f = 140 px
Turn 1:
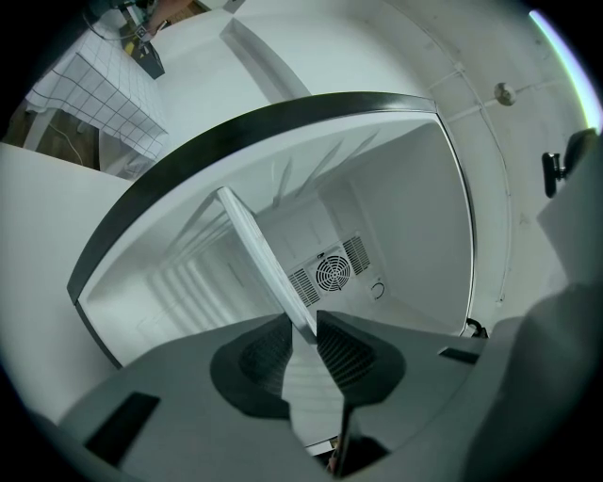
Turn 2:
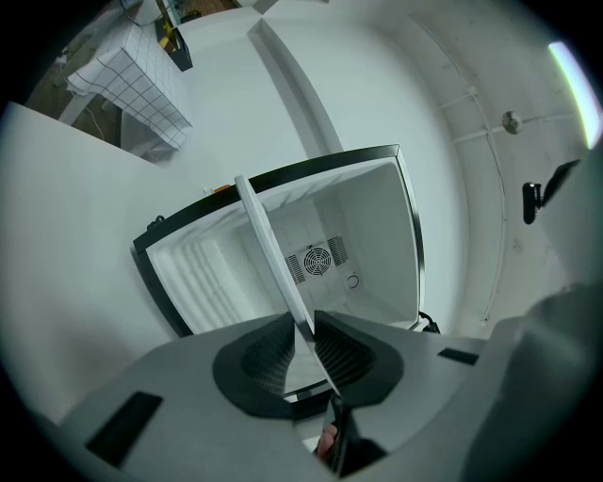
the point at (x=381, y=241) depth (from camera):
32 centimetres
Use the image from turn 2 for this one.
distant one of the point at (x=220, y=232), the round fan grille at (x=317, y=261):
The round fan grille at (x=317, y=261)
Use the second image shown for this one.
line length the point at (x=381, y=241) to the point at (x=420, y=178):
97 centimetres
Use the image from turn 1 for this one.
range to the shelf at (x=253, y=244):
9 centimetres
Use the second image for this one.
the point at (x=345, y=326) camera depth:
8 centimetres
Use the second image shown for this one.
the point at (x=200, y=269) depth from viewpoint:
25 centimetres
